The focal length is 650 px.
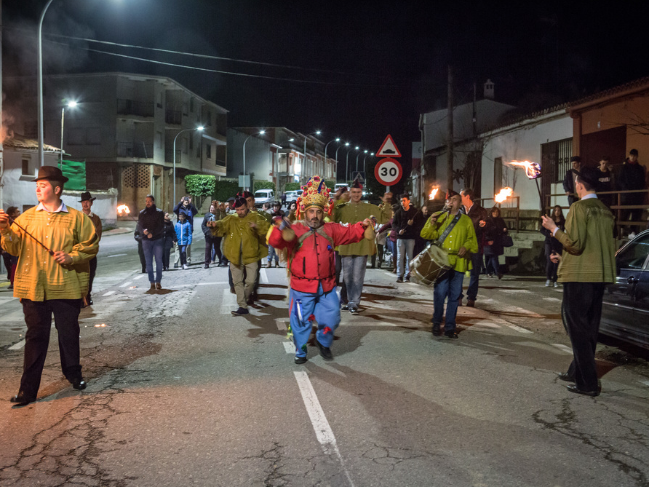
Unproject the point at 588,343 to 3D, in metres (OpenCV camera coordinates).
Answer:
(2.25, 0.86, 5.61)

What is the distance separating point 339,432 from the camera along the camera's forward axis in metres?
4.69

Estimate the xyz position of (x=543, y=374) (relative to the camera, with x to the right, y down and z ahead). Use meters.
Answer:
(2.14, 1.28, 6.42)

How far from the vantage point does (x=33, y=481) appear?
384cm

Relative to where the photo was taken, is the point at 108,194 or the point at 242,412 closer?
the point at 242,412

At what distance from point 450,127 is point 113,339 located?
66.4 ft

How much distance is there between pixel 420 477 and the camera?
390 centimetres

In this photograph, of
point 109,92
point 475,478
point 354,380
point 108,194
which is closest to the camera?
point 475,478

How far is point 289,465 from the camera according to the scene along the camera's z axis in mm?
4080

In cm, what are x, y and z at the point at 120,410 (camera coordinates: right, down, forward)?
(-164, 134, 524)

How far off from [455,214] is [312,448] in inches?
192

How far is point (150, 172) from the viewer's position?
50.5m

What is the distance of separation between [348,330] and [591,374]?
367 centimetres

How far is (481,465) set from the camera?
409 cm

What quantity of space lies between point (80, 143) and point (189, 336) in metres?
45.9

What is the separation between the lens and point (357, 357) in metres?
7.07

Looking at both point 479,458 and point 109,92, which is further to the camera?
point 109,92

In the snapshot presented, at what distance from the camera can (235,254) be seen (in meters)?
10.2

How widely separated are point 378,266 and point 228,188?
44.6 meters

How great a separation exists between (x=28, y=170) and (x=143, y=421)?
3223 cm

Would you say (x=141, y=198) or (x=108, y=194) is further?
(x=141, y=198)

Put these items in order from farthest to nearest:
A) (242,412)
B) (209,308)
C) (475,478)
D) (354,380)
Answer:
(209,308)
(354,380)
(242,412)
(475,478)

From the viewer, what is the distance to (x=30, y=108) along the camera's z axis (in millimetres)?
52011
